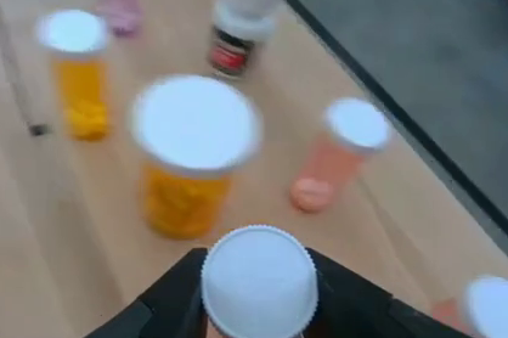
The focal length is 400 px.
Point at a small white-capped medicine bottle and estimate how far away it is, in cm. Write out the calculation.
Position in the image: (258, 288)
Endpoints: (215, 243), (303, 331)
Size in pixels = √((303 − 215)² + (331 − 243)²) = 124 px
Actual size ≈ 2.7 cm
Distance = focal length × actual size ÷ size in pixels = 400 × 2.7 ÷ 124 = 8.7 cm
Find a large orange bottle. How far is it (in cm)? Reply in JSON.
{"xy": [190, 152], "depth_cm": 13.6}
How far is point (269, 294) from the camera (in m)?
0.09
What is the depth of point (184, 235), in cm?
18.7
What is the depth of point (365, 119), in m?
0.17
